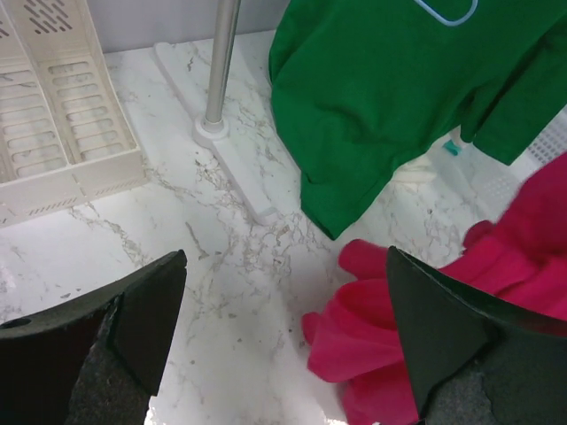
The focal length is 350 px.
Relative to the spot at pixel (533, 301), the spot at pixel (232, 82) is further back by forty-one centimetres.
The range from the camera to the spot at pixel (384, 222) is sixty centimetres.
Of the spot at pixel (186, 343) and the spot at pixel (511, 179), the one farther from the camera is the spot at pixel (511, 179).
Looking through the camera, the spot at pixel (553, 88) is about thirty-nine centimetres away.
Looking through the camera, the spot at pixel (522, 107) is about forty-two centimetres away.
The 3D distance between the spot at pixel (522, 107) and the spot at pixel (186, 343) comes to fifty-one centimetres.
